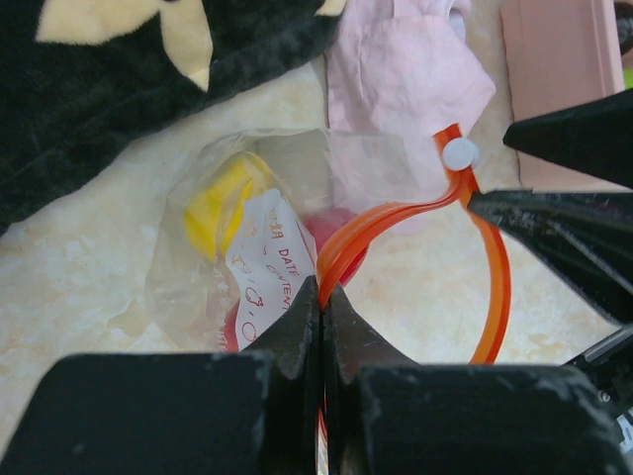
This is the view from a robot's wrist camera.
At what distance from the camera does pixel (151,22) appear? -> The camera is separated from pixel (151,22) by 24.4 cm.
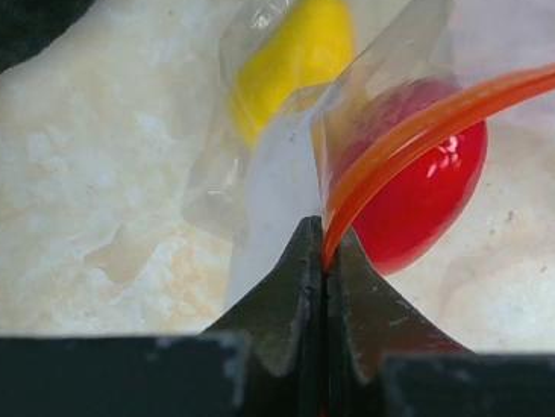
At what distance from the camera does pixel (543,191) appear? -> The camera is separated from pixel (543,191) by 34.5 cm.
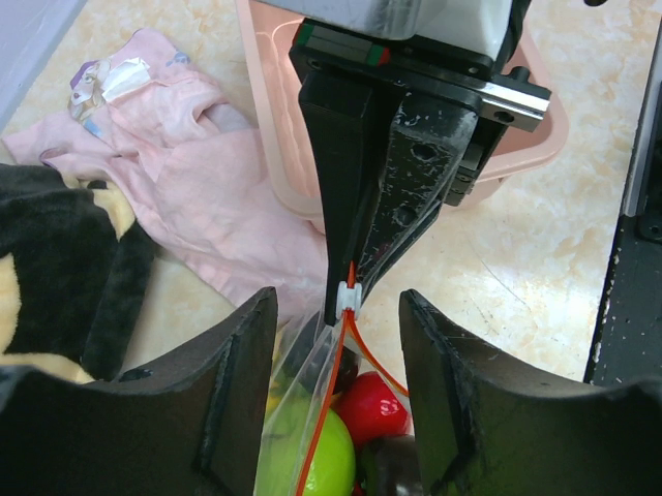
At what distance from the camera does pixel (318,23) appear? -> The camera is separated from pixel (318,23) by 12.1 cm.
